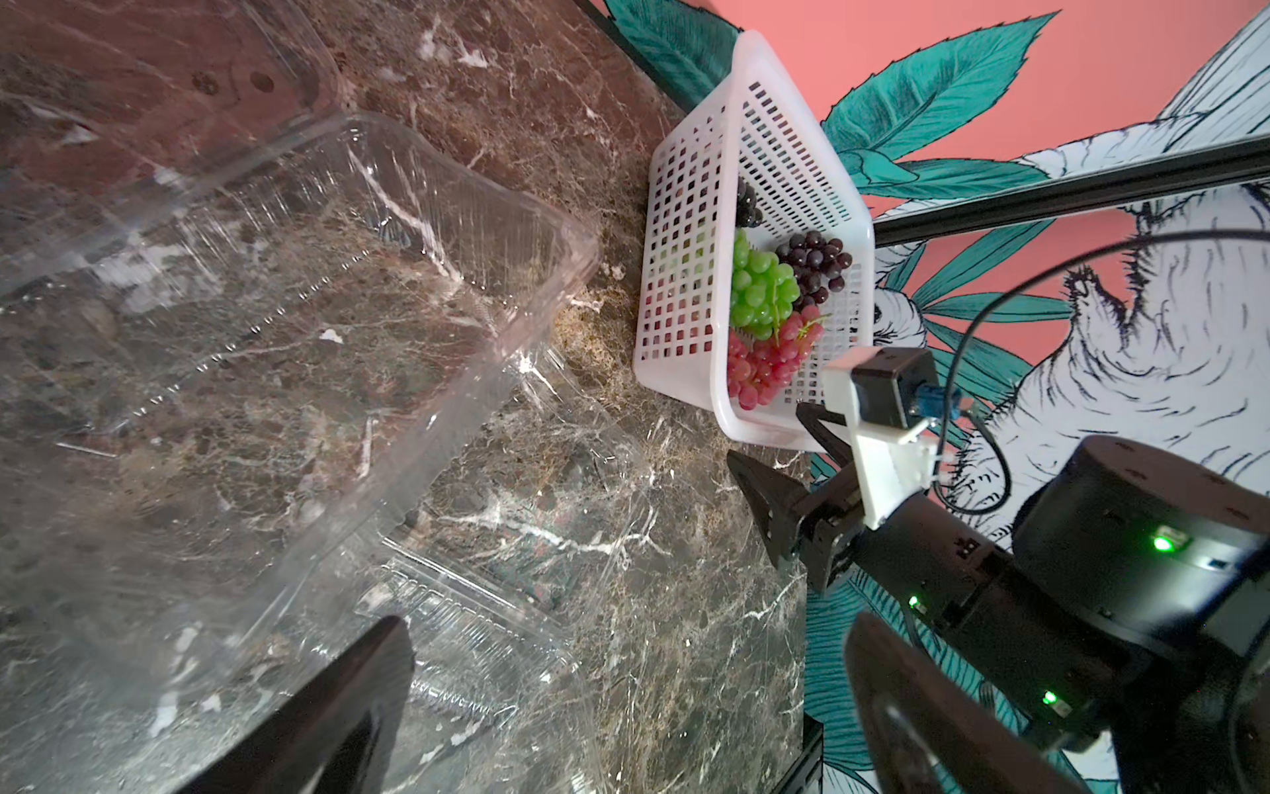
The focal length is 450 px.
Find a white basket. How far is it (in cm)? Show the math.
Position in the image: (694, 202)
Edges: (745, 441), (777, 60)
Span in pixels = √((777 - 745)² + (441 - 60)²) = 382 px
Physical span ≈ 26.1 cm
Depth = focal length · physical span / span in pixels = 450 · 26.1 / 382 = 30.7 cm
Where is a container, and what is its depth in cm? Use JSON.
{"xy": [253, 354], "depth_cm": 18.8}
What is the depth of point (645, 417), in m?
0.38
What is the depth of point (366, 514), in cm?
22.0
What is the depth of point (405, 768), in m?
0.23
